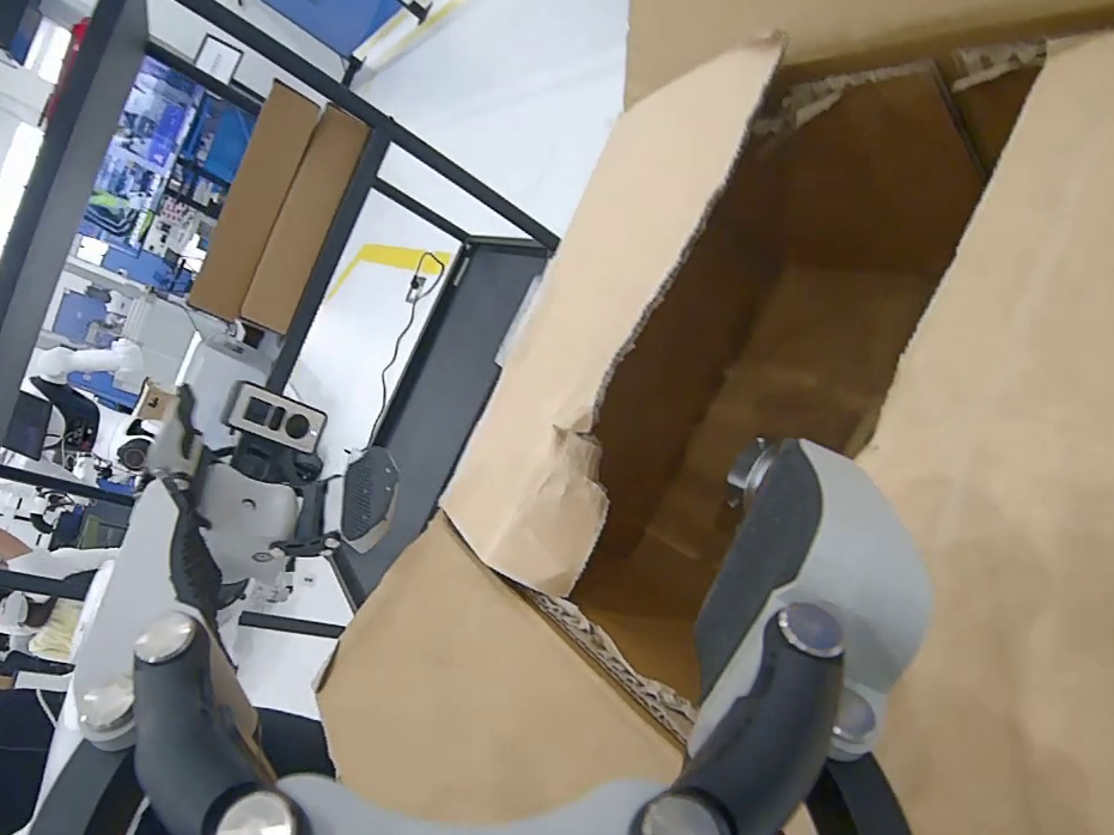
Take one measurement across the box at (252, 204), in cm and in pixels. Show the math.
True size ≈ 29.2 cm
Edge pixels: (209, 312), (298, 93)
Size in the image = sqrt((298 - 209)^2 + (312 - 93)^2) = 236 px
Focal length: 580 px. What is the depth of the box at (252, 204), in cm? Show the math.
Distance = focal length * true size / size in the image = 580 * 29.2 / 236 = 71.8 cm
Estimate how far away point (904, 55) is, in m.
0.182
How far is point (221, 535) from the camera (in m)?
0.315
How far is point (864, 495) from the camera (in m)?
0.086
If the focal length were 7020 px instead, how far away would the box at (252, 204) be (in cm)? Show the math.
Distance = focal length * true size / size in the image = 7020 * 29.2 / 236 = 868.6 cm
